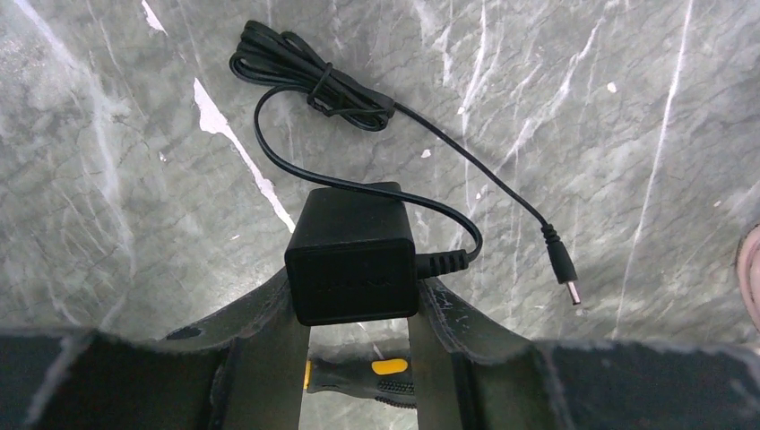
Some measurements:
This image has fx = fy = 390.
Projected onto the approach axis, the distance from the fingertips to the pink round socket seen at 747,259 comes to 52 mm.
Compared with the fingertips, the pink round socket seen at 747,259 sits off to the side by 235 mm right.
